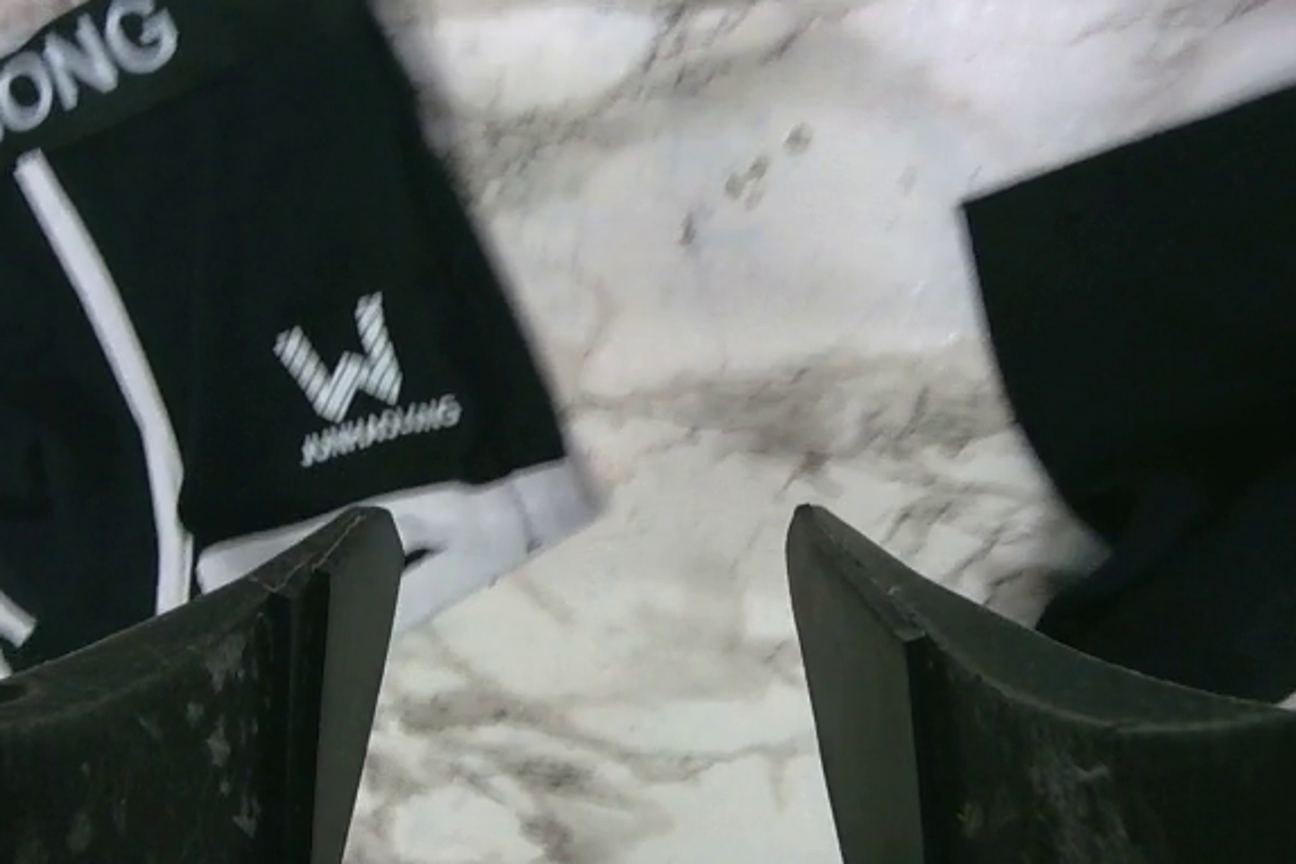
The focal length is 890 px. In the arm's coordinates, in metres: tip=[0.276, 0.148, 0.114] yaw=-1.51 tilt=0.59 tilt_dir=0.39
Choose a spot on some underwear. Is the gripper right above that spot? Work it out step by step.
Underwear: pixel (204, 315)
Where the gripper would land: (685, 367)
Error right in the image ~ -0.137 m
Error up in the image ~ 0.014 m
Image right, in the arm's axes = (cos(yaw), sin(yaw)) = (cos(-1.51), sin(-1.51)) = (0.061, -0.998)
Image up, in the arm's axes = (-sin(yaw), cos(yaw)) = (0.998, 0.061)
Move = error right * image right + error up * image up = -0.137 * (0.061, -0.998) + 0.014 * (0.998, 0.061) = (0.006, 0.138) m
New position = tip + move = (0.276, 0.148) + (0.006, 0.138) = (0.282, 0.286) m
Length of the move = sqrt(0.006**2 + 0.138**2) = 0.138 m
Lined up (within 0.02 m)? 0.138 >= 0.02, so no
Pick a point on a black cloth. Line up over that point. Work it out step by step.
Black cloth: pixel (1159, 279)
Where the gripper would land: (685, 367)
Error right in the image ~ 0.115 m
Error up in the image ~ 0.028 m
Image right, in the arm's axes = (cos(yaw), sin(yaw)) = (cos(-1.51), sin(-1.51)) = (0.061, -0.998)
Image up, in the arm's axes = (-sin(yaw), cos(yaw)) = (0.998, 0.061)
Move = error right * image right + error up * image up = 0.115 * (0.061, -0.998) + 0.028 * (0.998, 0.061) = (0.035, -0.113) m
New position = tip + move = (0.276, 0.148) + (0.035, -0.113) = (0.311, 0.035) m
Length of the move = sqrt(0.035**2 + (-0.113)**2) = 0.118 m
Lined up before moving (within 0.02 m)? 0.118 >= 0.02, so no
